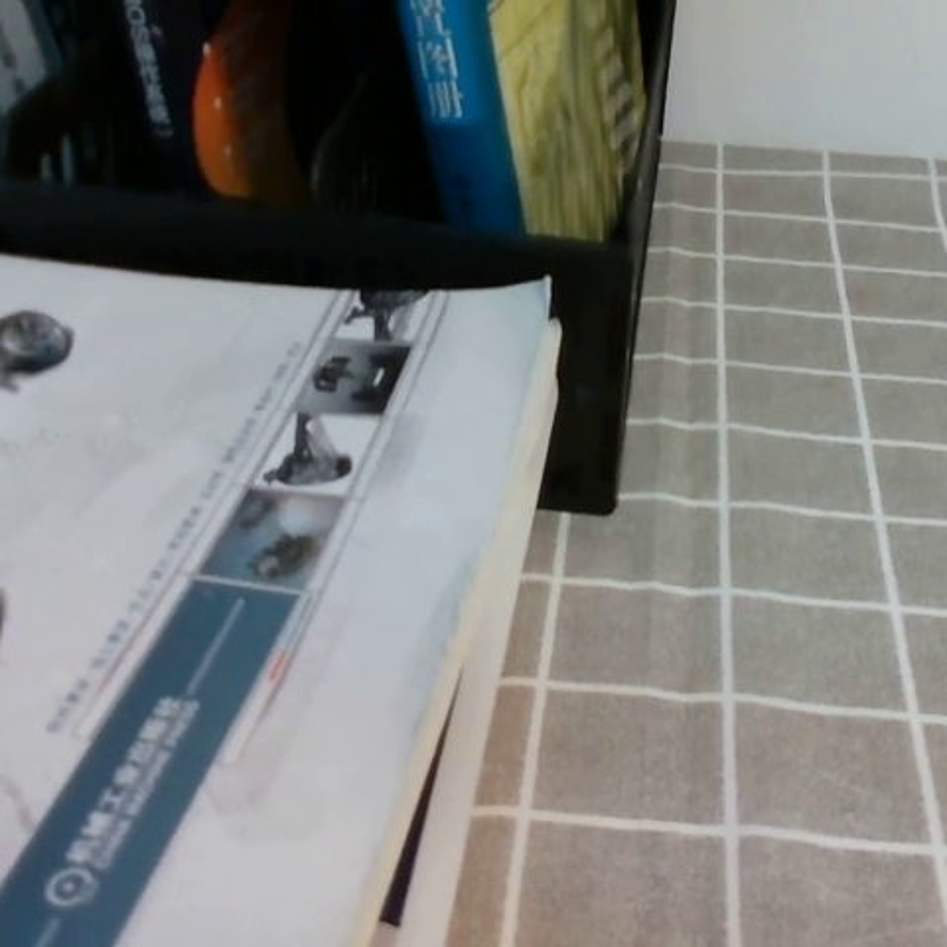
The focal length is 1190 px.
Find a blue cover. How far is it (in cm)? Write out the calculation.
Location: (448, 44)
Edge pixels: (425, 123), (505, 109)
Size in the image = sqrt((505 - 425)^2 + (123 - 109)^2) = 81 px
Actual size: about 2.4 cm
Depth = focal length * actual size / size in the image = 1190 * 2.4 / 81 = 35.3 cm
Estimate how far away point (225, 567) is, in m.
0.238
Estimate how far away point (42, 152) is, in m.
0.333
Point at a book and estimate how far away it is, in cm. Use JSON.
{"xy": [257, 474], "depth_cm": 25.8}
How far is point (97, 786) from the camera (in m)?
0.199
